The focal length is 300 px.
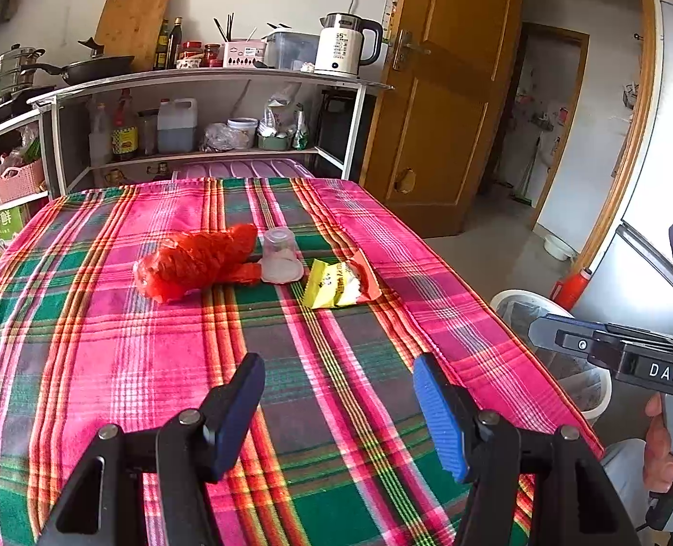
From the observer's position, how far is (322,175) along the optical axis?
50.53 inches

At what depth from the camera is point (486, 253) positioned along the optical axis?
1605mm

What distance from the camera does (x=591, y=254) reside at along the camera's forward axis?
949 millimetres

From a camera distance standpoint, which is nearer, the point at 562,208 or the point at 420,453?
the point at 420,453

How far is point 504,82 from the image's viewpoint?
1147 mm

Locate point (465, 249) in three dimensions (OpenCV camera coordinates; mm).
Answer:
(736, -137, 1581)

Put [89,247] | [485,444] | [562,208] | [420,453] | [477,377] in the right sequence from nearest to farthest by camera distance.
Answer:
1. [485,444]
2. [420,453]
3. [477,377]
4. [89,247]
5. [562,208]

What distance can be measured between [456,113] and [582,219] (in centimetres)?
158.9

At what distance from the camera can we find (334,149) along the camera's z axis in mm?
1168

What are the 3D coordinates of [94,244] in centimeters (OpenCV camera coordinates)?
(-28.5, -3.6, 26.2)

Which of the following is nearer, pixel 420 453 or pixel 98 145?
pixel 420 453

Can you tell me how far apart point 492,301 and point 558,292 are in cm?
101.6

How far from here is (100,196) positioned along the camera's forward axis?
35.4 cm

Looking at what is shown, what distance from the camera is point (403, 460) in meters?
0.150

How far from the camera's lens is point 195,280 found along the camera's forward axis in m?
0.218

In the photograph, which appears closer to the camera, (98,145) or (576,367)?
(576,367)

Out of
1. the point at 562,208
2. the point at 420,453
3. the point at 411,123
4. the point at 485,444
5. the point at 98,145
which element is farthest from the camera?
the point at 562,208

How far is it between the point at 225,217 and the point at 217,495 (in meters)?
0.315

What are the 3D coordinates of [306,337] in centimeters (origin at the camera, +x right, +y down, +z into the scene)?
(-2.3, 4.9, 22.2)

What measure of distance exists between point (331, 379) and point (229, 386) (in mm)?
116

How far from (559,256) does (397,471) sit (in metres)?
2.431

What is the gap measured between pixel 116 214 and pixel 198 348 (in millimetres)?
277

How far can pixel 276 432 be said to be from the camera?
0.155 meters
